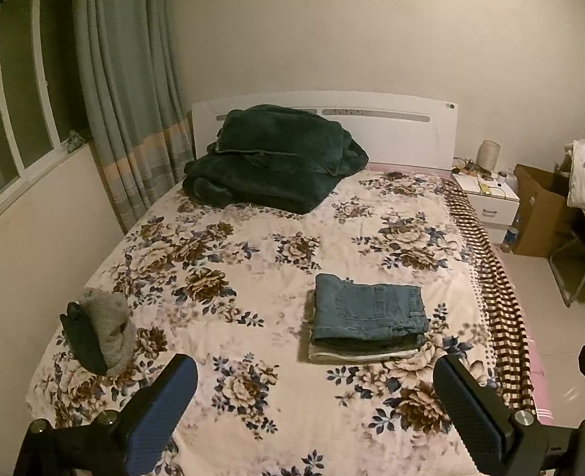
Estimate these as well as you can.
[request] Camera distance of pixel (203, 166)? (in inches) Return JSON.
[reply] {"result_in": 54.5}
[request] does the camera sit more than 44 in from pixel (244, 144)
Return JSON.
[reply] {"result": true}
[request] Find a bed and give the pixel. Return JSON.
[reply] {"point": [264, 446]}
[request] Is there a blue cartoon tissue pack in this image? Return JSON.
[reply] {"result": false}
